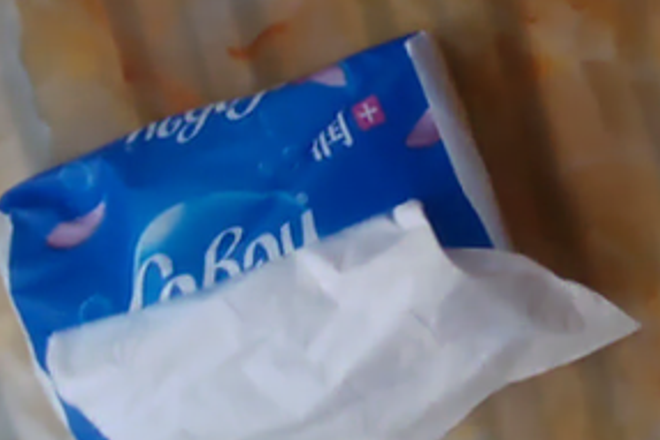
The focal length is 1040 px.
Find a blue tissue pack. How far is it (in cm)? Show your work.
Pixel: (265, 169)
Edges: (5, 275), (470, 138)
Span in the image = sqrt((470 - 5)^2 + (275 - 138)^2) = 485 px
Actual span ≈ 14.2 cm
Distance from the camera = focal length * actual span / span in the image = 1040 * 14.2 / 485 = 30.4 cm
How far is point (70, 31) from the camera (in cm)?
33.9
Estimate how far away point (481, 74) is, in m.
0.33
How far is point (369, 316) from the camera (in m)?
0.29
